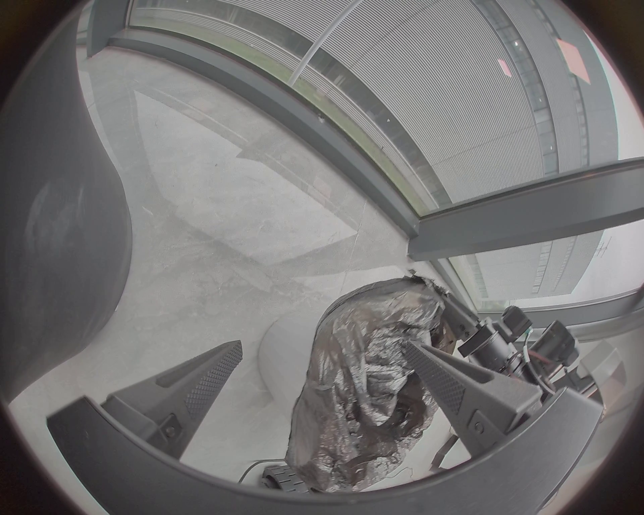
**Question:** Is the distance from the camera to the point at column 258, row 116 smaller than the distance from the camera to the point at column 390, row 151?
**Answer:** yep

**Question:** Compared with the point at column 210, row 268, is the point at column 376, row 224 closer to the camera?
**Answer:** nope

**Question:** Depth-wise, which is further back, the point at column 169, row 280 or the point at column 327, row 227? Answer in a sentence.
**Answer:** That's the point at column 327, row 227.

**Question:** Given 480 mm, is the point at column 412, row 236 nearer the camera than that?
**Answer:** nope

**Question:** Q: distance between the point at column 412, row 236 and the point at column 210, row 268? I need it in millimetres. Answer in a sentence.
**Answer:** That's roughly 652 mm.

